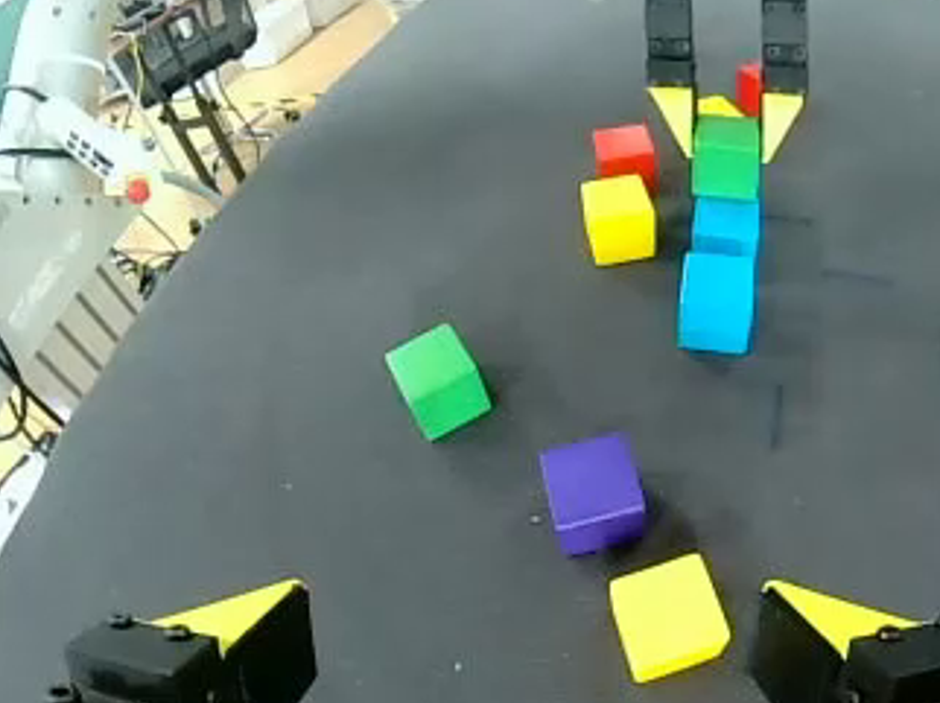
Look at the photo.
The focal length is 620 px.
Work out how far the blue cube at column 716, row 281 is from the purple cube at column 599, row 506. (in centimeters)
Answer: 10.8 centimeters.
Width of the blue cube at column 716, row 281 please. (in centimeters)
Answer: 3.0 centimeters.
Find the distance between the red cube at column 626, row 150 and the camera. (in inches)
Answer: 12.2 inches.
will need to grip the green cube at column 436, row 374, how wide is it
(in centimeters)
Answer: 2.9 centimeters.
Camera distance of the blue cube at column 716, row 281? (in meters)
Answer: 0.246 meters.
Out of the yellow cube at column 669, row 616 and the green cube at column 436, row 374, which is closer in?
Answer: The yellow cube.
